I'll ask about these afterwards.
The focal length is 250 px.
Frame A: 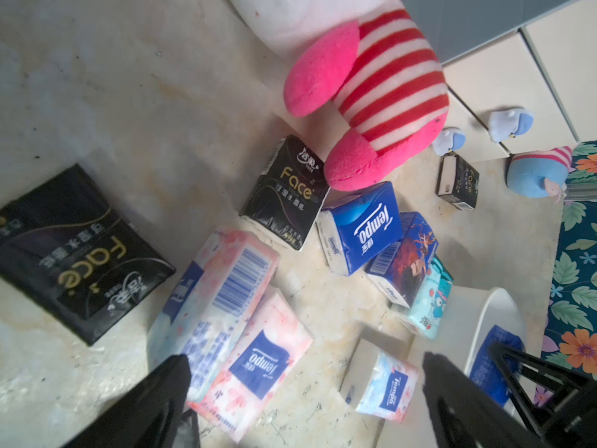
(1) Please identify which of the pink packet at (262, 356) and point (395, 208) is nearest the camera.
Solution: The pink packet at (262, 356).
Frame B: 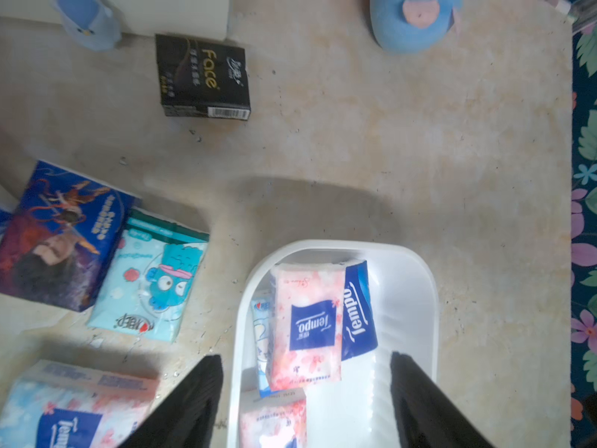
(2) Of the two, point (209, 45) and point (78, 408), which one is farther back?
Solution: Point (209, 45).
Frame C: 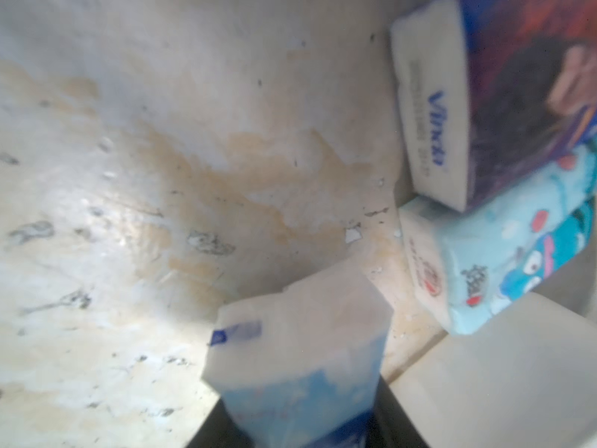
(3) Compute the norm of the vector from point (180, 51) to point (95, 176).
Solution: 0.037m.
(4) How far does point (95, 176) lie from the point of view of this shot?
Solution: 0.068m.
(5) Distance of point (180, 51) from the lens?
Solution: 0.062m.
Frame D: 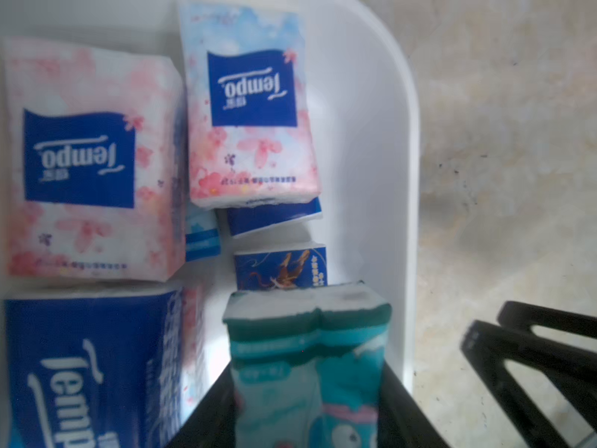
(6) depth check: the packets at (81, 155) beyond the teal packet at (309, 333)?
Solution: Yes.
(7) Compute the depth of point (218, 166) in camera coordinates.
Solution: 0.098m.
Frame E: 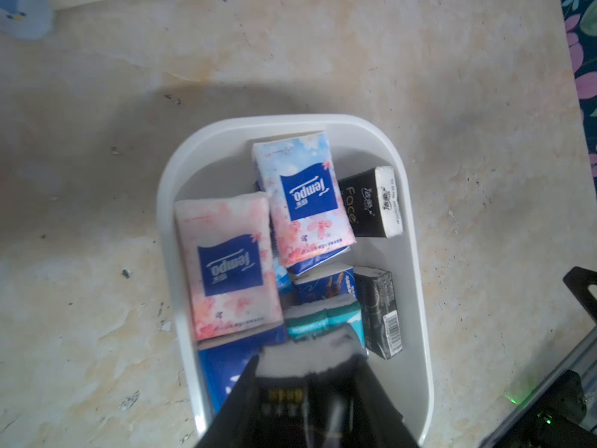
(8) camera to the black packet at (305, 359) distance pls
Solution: 0.079m.
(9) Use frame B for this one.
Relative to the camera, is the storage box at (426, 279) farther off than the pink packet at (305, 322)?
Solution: Yes.
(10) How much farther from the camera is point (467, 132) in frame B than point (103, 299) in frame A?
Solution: 0.186m.
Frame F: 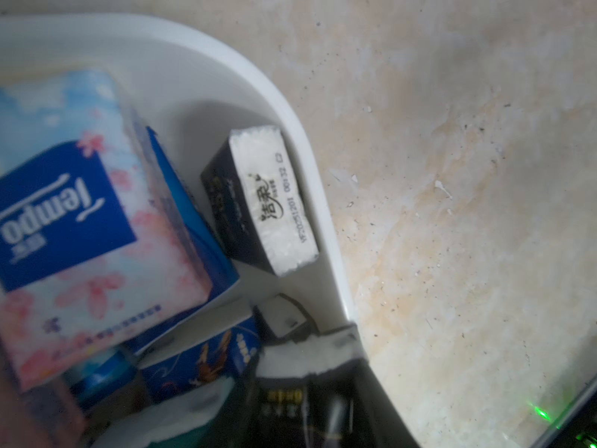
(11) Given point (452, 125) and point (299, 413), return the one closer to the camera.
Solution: Point (299, 413).
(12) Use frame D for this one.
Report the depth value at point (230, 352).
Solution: 0.068m.
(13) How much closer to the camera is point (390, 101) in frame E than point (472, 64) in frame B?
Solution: 0.054m.
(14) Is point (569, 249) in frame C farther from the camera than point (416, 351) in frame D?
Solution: No.
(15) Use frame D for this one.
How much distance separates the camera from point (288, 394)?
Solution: 0.069m.
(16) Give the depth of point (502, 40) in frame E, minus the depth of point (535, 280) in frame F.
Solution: 0.101m.
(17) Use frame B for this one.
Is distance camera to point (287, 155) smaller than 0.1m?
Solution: No.
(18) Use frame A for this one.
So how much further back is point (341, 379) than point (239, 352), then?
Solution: 0.084m.
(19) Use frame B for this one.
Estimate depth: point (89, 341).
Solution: 0.183m.
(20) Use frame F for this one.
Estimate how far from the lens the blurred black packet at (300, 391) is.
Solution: 0.067m.
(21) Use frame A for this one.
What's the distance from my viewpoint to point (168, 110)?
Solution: 0.151m.
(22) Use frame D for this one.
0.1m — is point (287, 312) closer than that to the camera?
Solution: Yes.
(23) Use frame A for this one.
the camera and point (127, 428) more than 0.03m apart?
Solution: Yes.
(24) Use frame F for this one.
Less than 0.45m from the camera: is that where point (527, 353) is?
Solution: Yes.
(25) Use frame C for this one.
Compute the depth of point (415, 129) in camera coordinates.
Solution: 0.077m.
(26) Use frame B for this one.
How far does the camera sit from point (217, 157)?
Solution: 0.210m.
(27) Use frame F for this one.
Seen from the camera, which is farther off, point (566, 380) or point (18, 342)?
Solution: Point (566, 380).
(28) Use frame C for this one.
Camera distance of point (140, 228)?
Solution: 0.077m.
